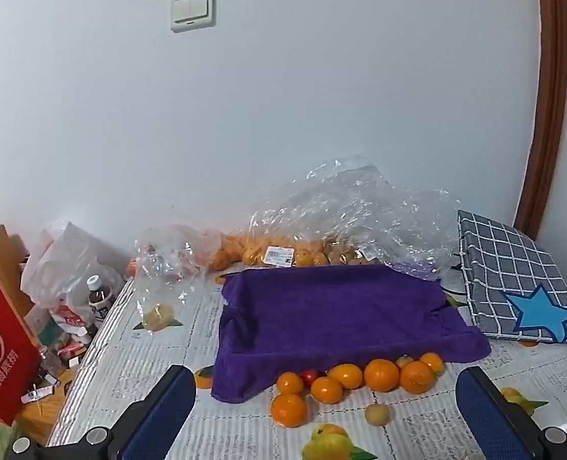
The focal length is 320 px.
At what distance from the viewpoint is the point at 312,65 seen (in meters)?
0.559

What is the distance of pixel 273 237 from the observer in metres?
0.644

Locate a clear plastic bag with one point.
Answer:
(311, 231)

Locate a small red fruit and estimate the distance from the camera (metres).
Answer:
[309,375], 0.346 metres

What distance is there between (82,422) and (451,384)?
49.0 centimetres

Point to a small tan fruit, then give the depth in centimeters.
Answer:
[376,415], 28.3 centimeters

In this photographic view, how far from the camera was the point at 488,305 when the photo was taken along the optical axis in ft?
1.429

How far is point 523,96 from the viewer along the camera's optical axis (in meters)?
0.551

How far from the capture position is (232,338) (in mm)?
389

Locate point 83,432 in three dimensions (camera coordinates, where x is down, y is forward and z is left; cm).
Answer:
(23.4, 27.4, 26.6)

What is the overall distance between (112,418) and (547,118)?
1.022m

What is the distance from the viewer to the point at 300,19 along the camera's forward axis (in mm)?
515

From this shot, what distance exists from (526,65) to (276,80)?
59.4 cm

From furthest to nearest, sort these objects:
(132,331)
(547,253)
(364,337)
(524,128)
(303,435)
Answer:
(524,128) > (547,253) > (132,331) > (364,337) > (303,435)

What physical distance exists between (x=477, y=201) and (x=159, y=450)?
2.667 feet

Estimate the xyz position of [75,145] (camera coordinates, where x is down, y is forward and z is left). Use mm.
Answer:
(-217, 609, 496)

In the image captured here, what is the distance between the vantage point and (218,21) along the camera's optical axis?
513 millimetres

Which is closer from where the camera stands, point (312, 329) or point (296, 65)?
point (312, 329)

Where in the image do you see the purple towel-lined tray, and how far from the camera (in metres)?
[331, 318], 0.463 metres

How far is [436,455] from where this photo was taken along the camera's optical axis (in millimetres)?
235

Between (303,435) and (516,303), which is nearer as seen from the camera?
(303,435)
